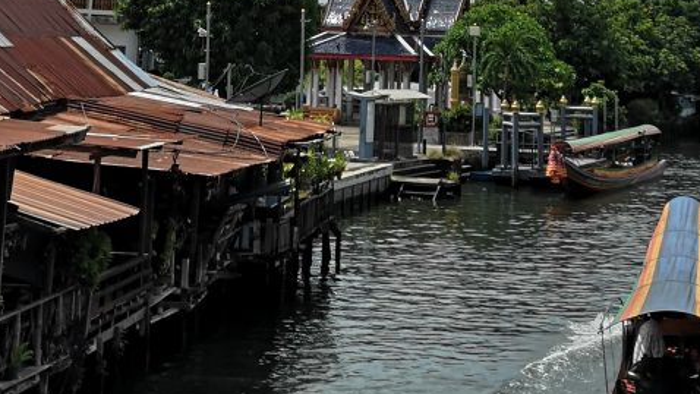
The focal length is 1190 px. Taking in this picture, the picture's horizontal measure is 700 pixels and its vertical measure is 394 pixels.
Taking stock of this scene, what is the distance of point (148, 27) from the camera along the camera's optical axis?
56530 millimetres

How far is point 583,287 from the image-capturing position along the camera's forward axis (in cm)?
3044

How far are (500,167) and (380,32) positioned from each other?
15.4 m

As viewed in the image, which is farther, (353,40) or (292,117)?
(353,40)

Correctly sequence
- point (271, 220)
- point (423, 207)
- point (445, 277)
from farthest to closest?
point (423, 207) > point (445, 277) > point (271, 220)

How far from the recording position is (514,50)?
59.7m

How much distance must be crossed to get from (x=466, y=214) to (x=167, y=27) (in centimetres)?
1993

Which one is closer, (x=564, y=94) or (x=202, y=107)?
(x=202, y=107)

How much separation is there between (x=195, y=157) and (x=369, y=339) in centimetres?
600

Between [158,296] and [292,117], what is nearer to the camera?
[158,296]

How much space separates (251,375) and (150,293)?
2.78 m

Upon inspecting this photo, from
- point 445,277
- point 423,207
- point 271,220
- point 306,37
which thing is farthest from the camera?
point 306,37

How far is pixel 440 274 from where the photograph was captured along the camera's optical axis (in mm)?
32038

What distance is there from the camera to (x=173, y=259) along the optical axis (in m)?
21.1

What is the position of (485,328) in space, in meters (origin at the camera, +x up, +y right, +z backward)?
(-2.85, 2.93, -25.88)

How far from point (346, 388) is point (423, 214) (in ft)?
74.4

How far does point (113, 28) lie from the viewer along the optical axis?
58.5m

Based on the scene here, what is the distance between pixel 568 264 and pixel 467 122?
27946 millimetres

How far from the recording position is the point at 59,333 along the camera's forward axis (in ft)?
53.5

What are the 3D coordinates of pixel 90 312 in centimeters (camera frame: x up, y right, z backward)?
(-166, -375, -1736)

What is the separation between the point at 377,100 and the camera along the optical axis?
2021 inches

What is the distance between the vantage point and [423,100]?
58387mm

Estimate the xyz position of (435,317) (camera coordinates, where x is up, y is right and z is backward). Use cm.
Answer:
(-269, 193, -2691)
